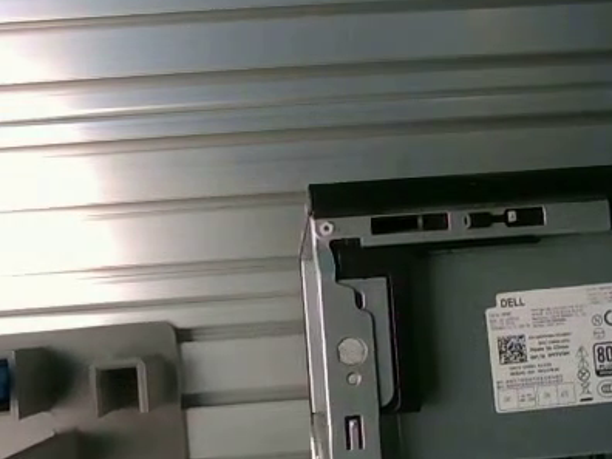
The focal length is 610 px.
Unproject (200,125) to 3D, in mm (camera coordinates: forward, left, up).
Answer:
(388, 66, 64)

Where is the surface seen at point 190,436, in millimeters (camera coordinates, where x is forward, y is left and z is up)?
(359, 70, -125)

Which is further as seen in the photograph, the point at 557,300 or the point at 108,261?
the point at 108,261

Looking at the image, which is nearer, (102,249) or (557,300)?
(557,300)

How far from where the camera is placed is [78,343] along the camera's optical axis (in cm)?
36.2

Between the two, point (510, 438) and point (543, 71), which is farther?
point (543, 71)

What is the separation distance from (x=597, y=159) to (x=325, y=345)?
0.28 m

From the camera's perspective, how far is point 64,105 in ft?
1.27

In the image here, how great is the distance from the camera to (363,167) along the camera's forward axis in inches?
15.21

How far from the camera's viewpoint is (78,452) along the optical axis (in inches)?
13.83

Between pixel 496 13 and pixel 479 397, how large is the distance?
28.2 centimetres

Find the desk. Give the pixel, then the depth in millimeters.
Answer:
(124, 91), 390 millimeters

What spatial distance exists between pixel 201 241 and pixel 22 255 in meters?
0.11

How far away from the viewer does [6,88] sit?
388 mm

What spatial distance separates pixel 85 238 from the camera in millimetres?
376

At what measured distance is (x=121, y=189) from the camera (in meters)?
0.38

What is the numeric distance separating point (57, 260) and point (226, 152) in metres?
0.12

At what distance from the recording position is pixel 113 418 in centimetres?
35.6
